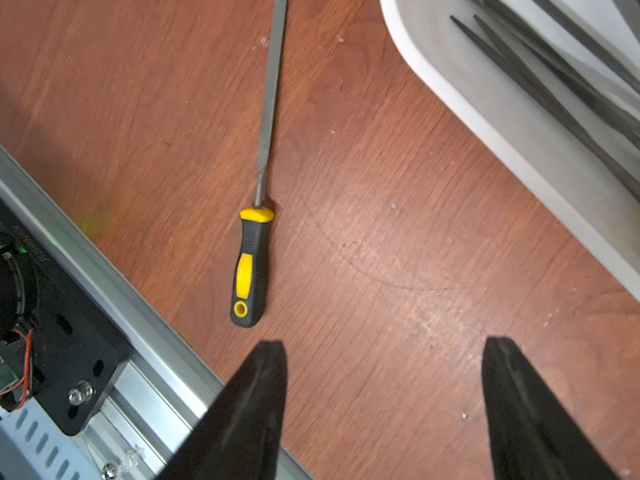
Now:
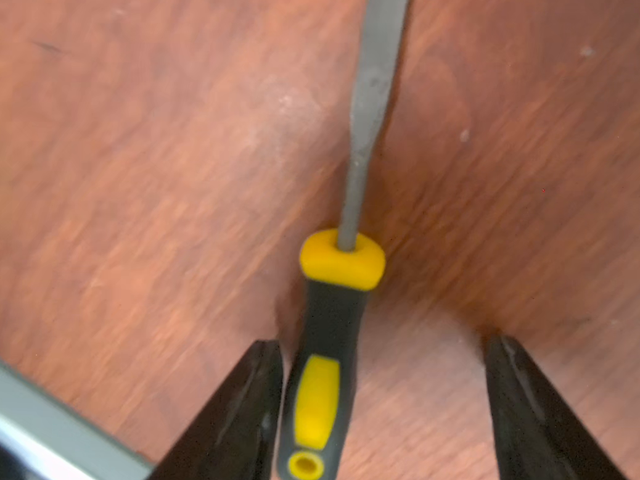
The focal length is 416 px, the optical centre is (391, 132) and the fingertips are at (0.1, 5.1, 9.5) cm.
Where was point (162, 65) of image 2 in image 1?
[202, 147]
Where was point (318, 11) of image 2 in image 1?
[251, 123]
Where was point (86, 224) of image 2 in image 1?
[171, 213]
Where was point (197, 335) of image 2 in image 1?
[207, 263]
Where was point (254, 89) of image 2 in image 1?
[231, 152]
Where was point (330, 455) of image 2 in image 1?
[251, 303]
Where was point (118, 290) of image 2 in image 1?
[179, 242]
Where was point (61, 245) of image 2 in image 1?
[161, 223]
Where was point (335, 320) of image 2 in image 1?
[250, 235]
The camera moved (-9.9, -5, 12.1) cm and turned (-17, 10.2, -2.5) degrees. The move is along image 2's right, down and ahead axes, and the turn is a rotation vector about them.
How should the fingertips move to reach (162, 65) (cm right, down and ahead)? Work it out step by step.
In image 1: (202, 147)
Lens distortion: small
Corrected for the turn = (202, 147) rotated by (17, -10.2, 2.5) degrees = (95, 4)
Parallax in x = 95 − 162 = -67 px
Pixels from centre = 95 − 391 = -296 px
Depth = (focal length × move right − pixels from centre × move ahead) ÷ parallax = (416 × (-9.9) − (-296) × 12.1) ÷ (-67) = (-4118.4 − (-3581.6)) ÷ (-67) = -536.8 ÷ (-67) = 8.0 cm
Right of the camera = (x − centre x) × depth ÷ focal length = (162 − 391) × 8.0 ÷ 416 = -4.4 cm
Down from the camera = (y − centre y) × depth ÷ focal length = (65 − 132) × 8.0 ÷ 416 = -1.3 cm
From the fingertips = (right, down, depth) − fingertips = (-4.4, -1.3, 8.0) − (0.1, 5.1, 9.5) = (-4.5, -6.4, -1.5) cm
If I closed now, would that point be between the fingertips? no
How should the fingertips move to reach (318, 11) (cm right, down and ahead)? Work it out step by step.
In image 1: (251, 123)
Lens distortion: small
Corrected for the turn = (251, 123) rotated by (17, -10.2, 2.5) degrees = (154, -21)
Parallax in x = 154 − 318 = -164 px
Pixels from centre = 154 − 391 = -237 px
Depth = (focal length × move right − pixels from centre × move ahead) ÷ parallax = (416 × (-9.9) − (-237) × 12.1) ÷ (-164) = (-4118.4 − (-2867.7)) ÷ (-164) = -1250.7 ÷ (-164) = 7.6 cm
Right of the camera = (x − centre x) × depth ÷ focal length = (318 − 391) × 7.6 ÷ 416 = -1.3 cm
Down from the camera = (y − centre y) × depth ÷ focal length = (11 − 132) × 7.6 ÷ 416 = -2.2 cm
From the fingertips = (right, down, depth) − fingertips = (-1.3, -2.2, 7.6) − (0.1, 5.1, 9.5) = (-1.4, -7.3, -1.9) cm
If I closed now, would that point be between the fingertips? no
